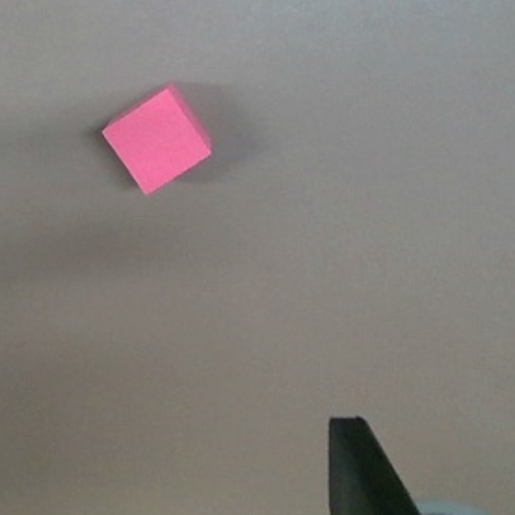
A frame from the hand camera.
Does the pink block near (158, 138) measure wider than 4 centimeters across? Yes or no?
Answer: Yes.
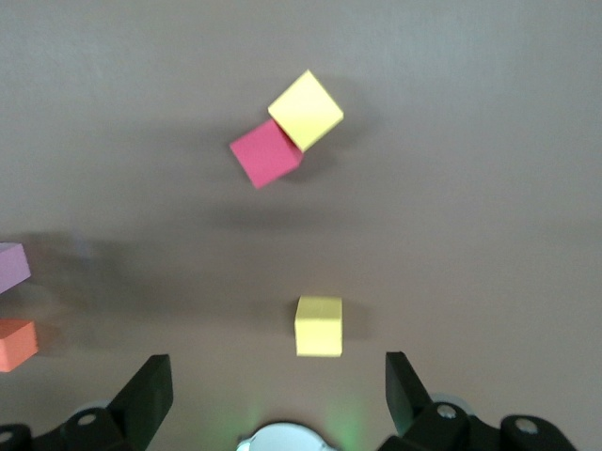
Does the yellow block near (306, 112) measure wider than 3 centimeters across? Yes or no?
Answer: Yes.
